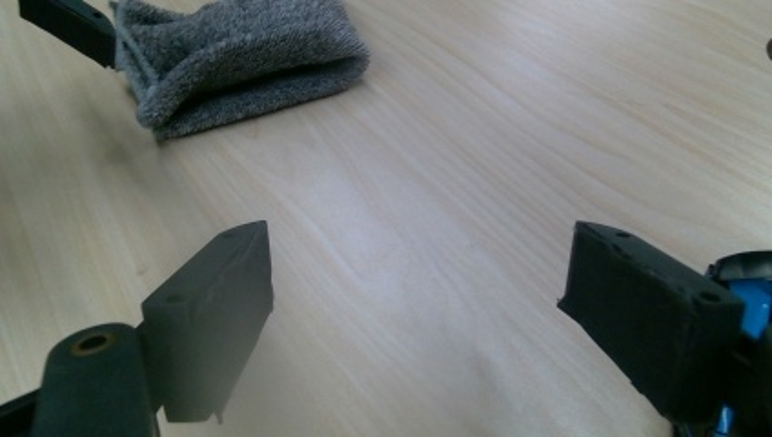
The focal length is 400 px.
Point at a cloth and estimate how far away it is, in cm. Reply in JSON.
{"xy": [233, 60], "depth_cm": 22.0}
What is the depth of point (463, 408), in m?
0.153
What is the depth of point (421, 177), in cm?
21.0
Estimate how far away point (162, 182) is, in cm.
22.4
